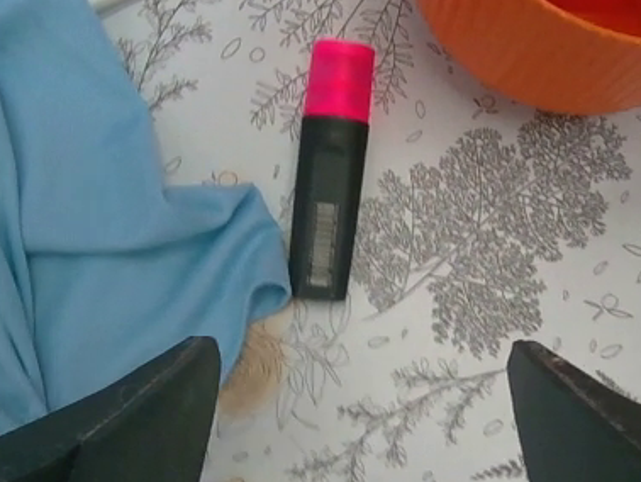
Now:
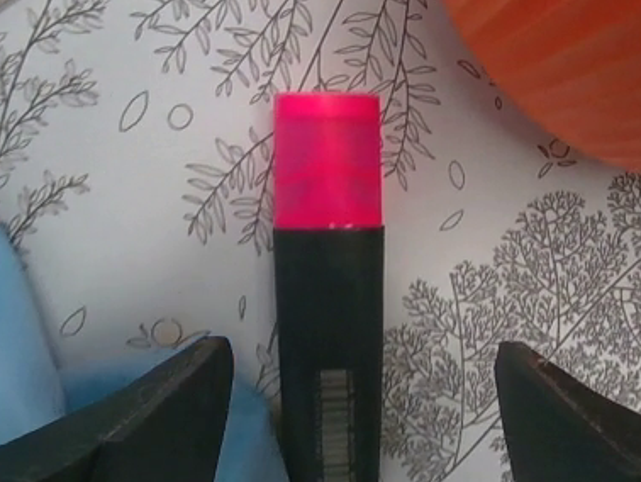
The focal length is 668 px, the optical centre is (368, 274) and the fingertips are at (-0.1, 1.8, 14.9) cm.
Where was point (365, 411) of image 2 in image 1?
[343, 236]
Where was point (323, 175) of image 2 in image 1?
[335, 86]
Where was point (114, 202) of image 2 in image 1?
[210, 98]
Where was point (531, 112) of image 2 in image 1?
[466, 64]
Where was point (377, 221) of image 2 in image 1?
[365, 119]
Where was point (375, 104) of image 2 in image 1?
[373, 54]
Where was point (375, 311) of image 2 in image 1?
[357, 179]
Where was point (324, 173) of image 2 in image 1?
[336, 85]
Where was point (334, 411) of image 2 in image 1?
[323, 231]
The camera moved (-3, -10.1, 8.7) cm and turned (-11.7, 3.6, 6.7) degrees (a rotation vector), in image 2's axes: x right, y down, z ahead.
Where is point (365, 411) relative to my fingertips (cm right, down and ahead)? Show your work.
Same point in image 1: (343, 236)
Lens distortion: small
With the camera's turn undone = (343, 236) rotated by (11.7, -3.6, -6.7) degrees = (287, 101)
Shift in y = 101 - 411 = -310 px
Pixels from centre = 101 - 274 = -173 px
Depth = (focal length · move down - pixels from centre · move ahead) / shift = (668 · (-10.1) - (-173) · 8.7) / (-310) = (-6746.8 - (-1505.1)) / (-310) = -5241.7 / (-310) = 16.9 cm
Right of the camera = (x - centre x) · depth / focal length = (365 - 368) · 16.9 / 668 = -0.1 cm
Down from the camera = (y - centre y) · depth / focal length = (411 - 274) · 16.9 / 668 = 3.5 cm
From the fingertips = (right, down, depth) - fingertips = (-0.1, 3.5, 16.9) - (-0.1, 1.8, 14.9) = (0.0, 1.7, 2.0) cm
Would the fingertips close on that exact spot? no
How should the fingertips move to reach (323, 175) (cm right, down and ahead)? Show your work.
Same point in image 1: (335, 86)
Lens distortion: small
With the camera's turn undone = (335, 86) rotated by (11.7, -3.6, -6.7) degrees = (256, -66)
Shift in y = -66 - 175 = -241 px
Pixels from centre = -66 - 274 = -340 px
Depth = (focal length · move down - pixels from centre · move ahead) / shift = (668 · (-10.1) - (-340) · 8.7) / (-241) = (-6746.8 - (-2958)) / (-241) = -3788.8 / (-241) = 15.7 cm
Right of the camera = (x - centre x) · depth / focal length = (323 - 368) · 15.7 / 668 = -1.1 cm
Down from the camera = (y - centre y) · depth / focal length = (175 - 274) · 15.7 / 668 = -2.3 cm
From the fingertips = (right, down, depth) - fingertips = (-1.1, -2.3, 15.7) - (-0.1, 1.8, 14.9) = (-1.0, -4.1, 0.8) cm
Would the fingertips close on that exact spot? no
